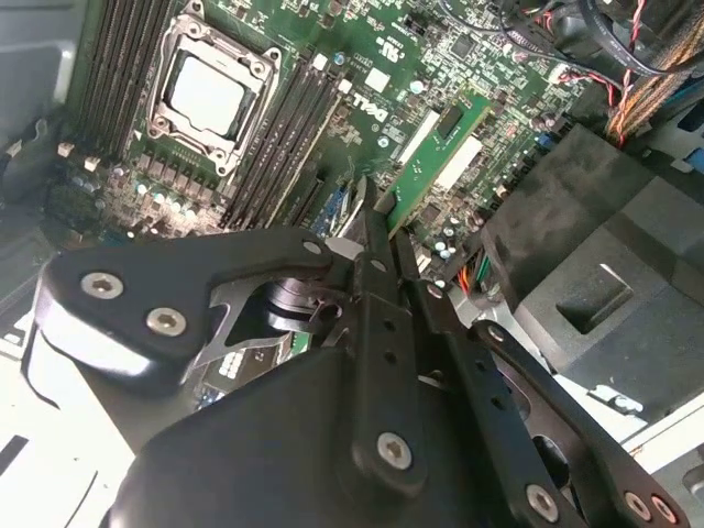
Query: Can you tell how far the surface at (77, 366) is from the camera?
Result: 71 mm from the camera.
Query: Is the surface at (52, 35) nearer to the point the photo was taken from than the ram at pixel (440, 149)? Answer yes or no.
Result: no
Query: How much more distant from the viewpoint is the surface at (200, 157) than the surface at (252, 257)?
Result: Depth difference is 230 mm.
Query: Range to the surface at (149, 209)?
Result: Its depth is about 357 mm.
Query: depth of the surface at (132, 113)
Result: The depth is 316 mm.
